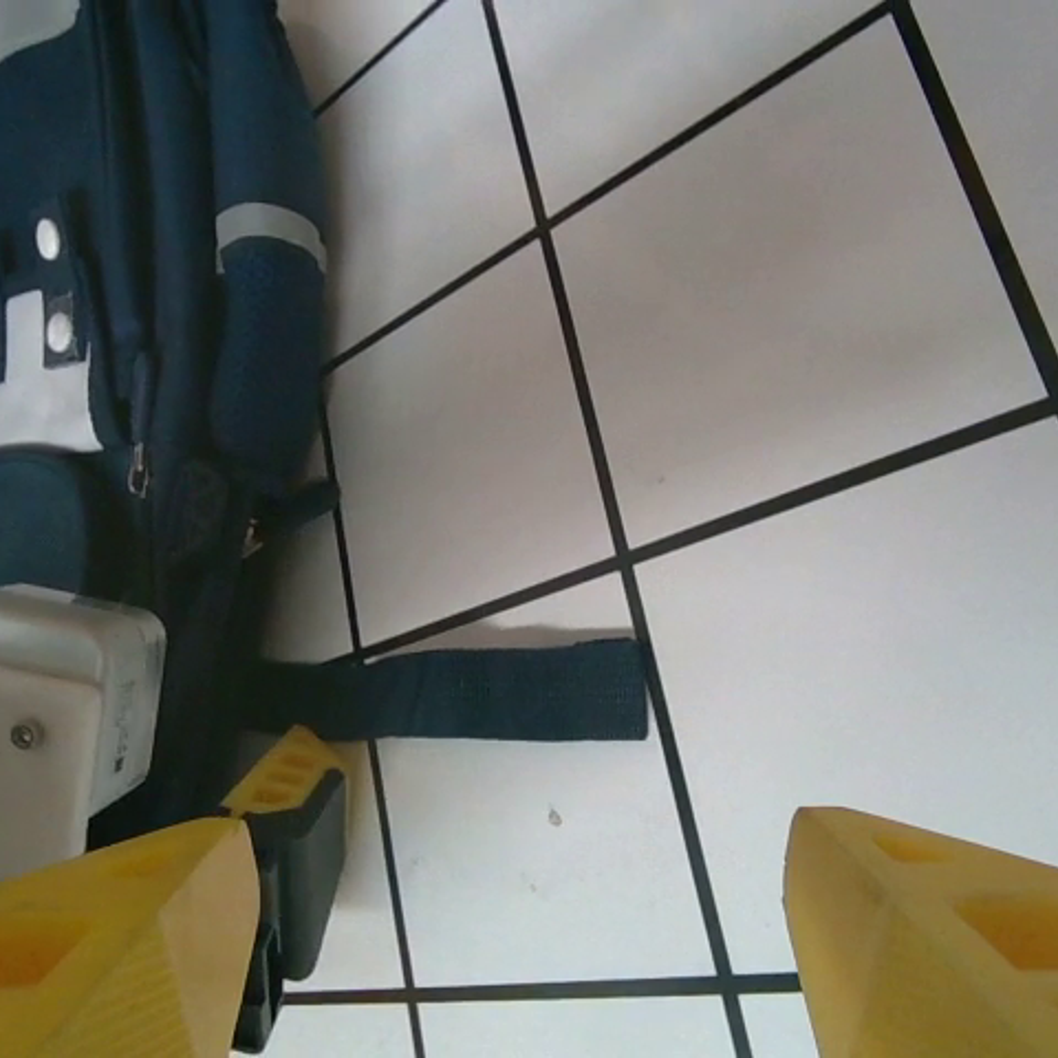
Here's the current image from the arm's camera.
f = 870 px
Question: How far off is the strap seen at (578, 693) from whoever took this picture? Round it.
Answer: 22 cm

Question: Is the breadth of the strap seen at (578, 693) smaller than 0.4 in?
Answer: no

